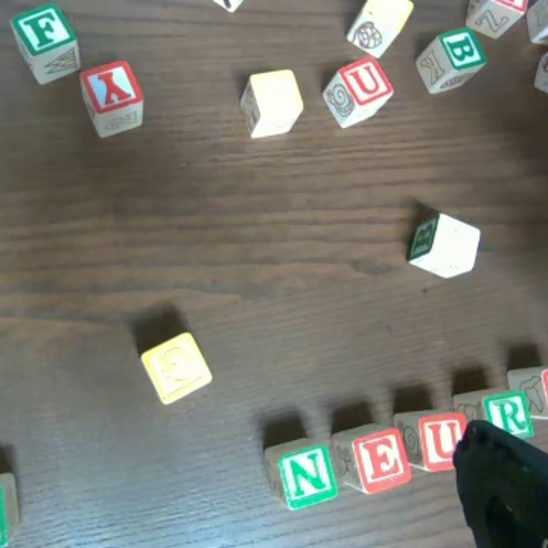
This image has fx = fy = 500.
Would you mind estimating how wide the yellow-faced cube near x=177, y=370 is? It measures about 3.0 centimeters.
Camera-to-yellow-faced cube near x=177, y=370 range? It's roughly 27.0 centimeters from the lens.
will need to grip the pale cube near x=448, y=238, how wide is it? 3.9 centimeters wide.
